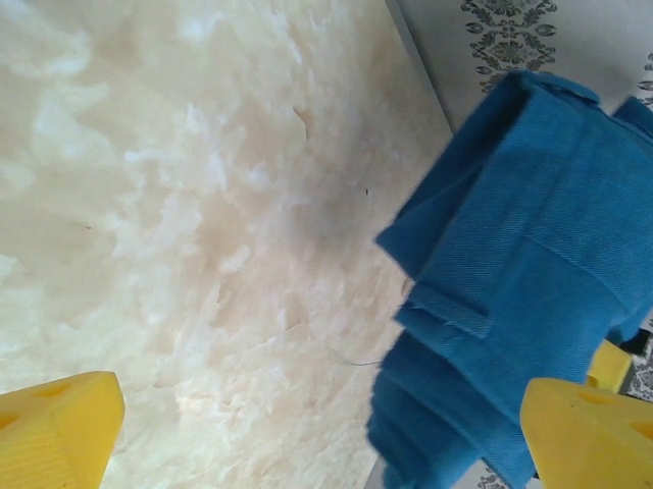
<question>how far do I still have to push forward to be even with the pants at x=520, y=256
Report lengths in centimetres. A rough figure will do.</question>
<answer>13 cm.</answer>
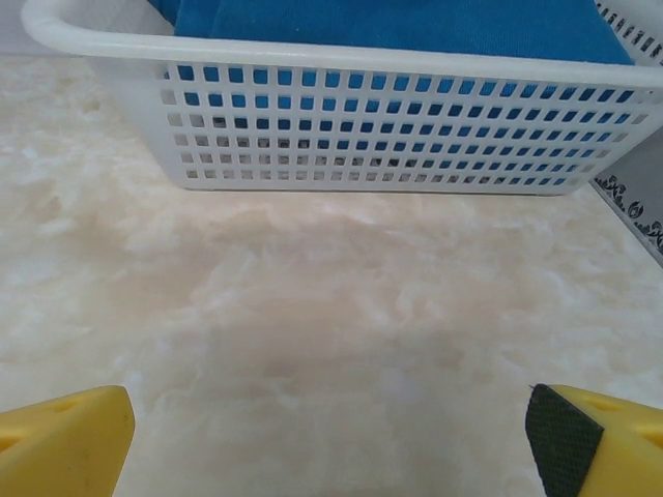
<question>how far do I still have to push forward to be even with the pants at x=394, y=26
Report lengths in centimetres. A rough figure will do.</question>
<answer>18 cm.</answer>
